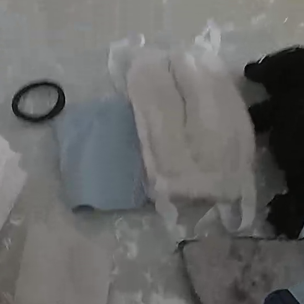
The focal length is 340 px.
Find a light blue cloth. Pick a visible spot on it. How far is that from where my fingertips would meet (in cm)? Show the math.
Where the fingertips would meet: pixel (123, 289), depth ≈ 12.9 cm
Light blue cloth: pixel (98, 159), depth ≈ 25.1 cm
Ahead = object depth - fingertip depth = 25.1 - 12.9 = 12.2 cm
Right of the fingertips ≈ -1.7 cm
Down from the fingertips ≈ -6.4 cm
Distance = √(ahead² + right² + down²) = √(12.2² + (-1.7)² + (-6.4)²) = 13.9 cm
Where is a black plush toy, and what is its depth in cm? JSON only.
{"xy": [301, 117], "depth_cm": 21.9}
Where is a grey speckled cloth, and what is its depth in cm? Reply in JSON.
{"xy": [246, 289], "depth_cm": 19.7}
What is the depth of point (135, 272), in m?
0.219
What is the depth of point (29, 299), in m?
0.213
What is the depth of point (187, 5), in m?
0.347
